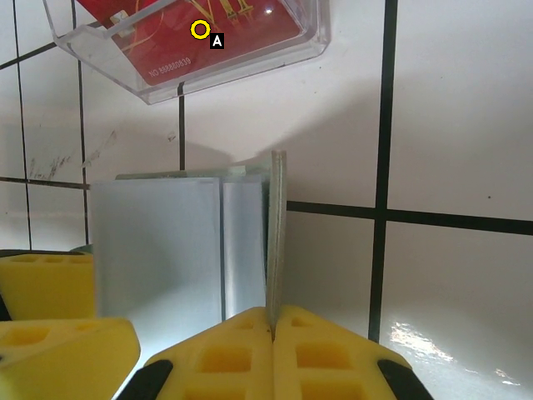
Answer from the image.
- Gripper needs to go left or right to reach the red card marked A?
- Left.
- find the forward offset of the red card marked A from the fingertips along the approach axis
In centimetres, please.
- 7.2 centimeters.
